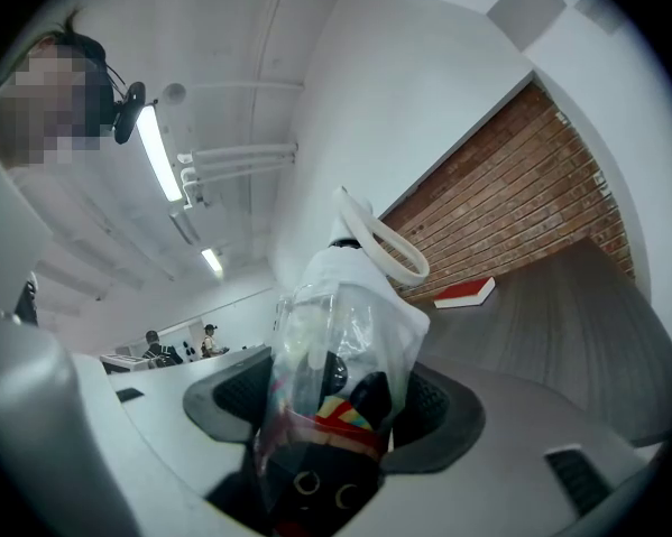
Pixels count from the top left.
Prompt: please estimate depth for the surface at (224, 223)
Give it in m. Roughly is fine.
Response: 2.5 m

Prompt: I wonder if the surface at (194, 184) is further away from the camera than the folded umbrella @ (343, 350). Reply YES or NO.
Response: YES

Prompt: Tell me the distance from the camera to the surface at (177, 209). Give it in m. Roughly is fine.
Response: 1.7 m

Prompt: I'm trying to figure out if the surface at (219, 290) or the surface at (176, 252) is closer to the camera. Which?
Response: The surface at (176, 252)

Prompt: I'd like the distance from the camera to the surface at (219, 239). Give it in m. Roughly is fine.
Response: 2.8 m

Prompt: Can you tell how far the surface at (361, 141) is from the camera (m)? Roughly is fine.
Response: 1.1 m

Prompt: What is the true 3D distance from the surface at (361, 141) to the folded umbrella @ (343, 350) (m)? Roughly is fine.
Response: 1.5 m

